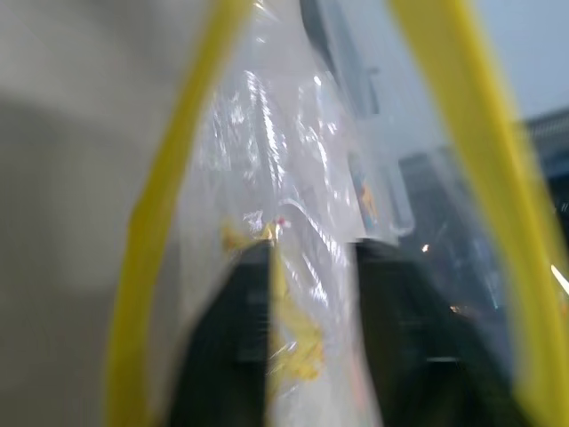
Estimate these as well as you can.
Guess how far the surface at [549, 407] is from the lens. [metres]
0.071 metres
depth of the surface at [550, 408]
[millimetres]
71 millimetres
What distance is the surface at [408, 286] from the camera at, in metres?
0.072 metres
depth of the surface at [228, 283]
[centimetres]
7.8 centimetres
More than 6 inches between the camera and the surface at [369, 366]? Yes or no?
No
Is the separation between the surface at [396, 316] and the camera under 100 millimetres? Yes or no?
Yes
